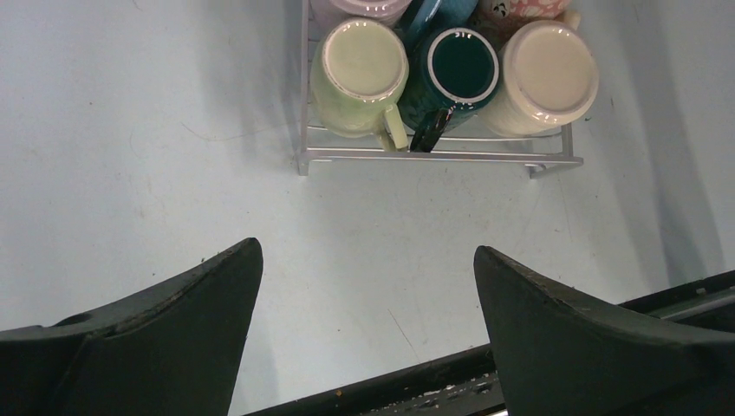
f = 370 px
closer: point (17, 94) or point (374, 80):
Point (374, 80)
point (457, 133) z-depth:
46.7 cm
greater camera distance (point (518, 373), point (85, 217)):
Point (85, 217)
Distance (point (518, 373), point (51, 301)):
46.0 cm
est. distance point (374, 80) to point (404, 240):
20.2 cm
